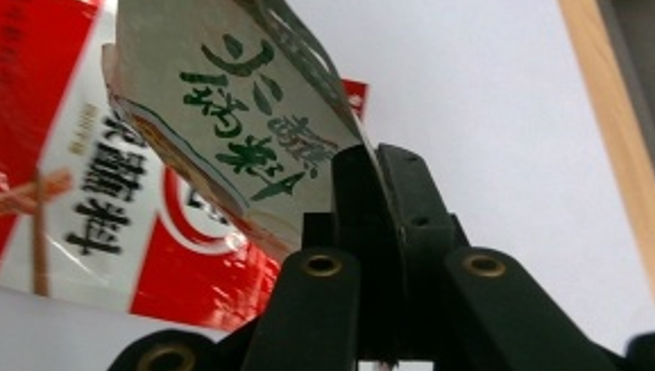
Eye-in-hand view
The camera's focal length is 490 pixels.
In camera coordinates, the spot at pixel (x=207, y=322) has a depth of 0.253 meters.
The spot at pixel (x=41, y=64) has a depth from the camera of 0.227 meters.
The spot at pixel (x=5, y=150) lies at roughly 0.218 meters from the camera.
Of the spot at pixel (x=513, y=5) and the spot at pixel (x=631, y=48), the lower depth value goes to the spot at pixel (x=513, y=5).
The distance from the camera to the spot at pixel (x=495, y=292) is 0.065 meters.
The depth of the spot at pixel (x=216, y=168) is 0.152 meters.
